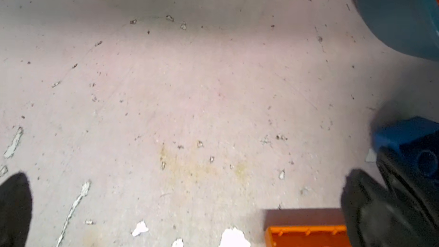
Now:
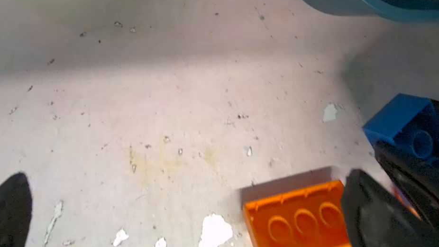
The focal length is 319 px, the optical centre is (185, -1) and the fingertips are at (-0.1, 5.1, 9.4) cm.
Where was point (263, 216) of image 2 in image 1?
[286, 245]
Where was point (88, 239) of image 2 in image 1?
[109, 223]
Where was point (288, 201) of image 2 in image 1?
[314, 234]
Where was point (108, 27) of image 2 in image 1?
[159, 19]
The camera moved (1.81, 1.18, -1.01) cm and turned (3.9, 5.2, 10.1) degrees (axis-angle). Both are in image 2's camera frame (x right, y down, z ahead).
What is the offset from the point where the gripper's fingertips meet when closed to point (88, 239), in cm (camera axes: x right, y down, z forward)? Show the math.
Match in image 1: (109, 223)
Lens distortion: small
With the camera's turn undone = (109, 223) rotated by (-3.9, -5.2, -10.1) degrees = (119, 276)
Parallax in y = 276 - 239 = 37 px
Pixels from centre = 276 - (-1) = 277 px
Depth = (focal length * move down - pixels from centre * move ahead) / parallax = (319 * 1.18 - 277 * (-1.01)) / 37 = (376.42 - (-279.77)) / 37 = 656.19 / 37 = 17.7 cm
Right of the camera ~ -5.3 cm
Down from the camera ~ 12.3 cm
From the fingertips = (right, down, depth) - fingertips = (-5.3, 12.3, 17.7) - (-0.1, 5.1, 9.4) = (-5.2, 7.2, 8.3) cm
If I closed now, would that point be between the fingertips? no
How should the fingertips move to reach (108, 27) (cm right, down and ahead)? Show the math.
Match in image 1: (159, 19)
Lens distortion: small
With the camera's turn undone = (159, 19) rotated by (-3.9, -5.2, -10.1) degrees = (135, 48)
Parallax in x = 135 - 108 = 27 px
Pixels from centre = 135 - 185 = -50 px
Depth = (focal length * move right - pixels from centre * move ahead) / parallax = (319 * 1.81 - (-50) * (-1.01)) / 27 = (577.39 - 50.5) / 27 = 526.89 / 27 = 19.5 cm
Right of the camera = (x - centre x) * depth / focal length = (108 - 185) * 19.5 / 319 = -4.7 cm
Down from the camera = (y - centre y) * depth / focal length = (27 - (-1)) * 19.5 / 319 = 1.7 cm
From the fingertips = (right, down, depth) - fingertips = (-4.7, 1.7, 19.5) - (-0.1, 5.1, 9.4) = (-4.6, -3.4, 10.1) cm
If I closed now, would that point be between the fingertips? no
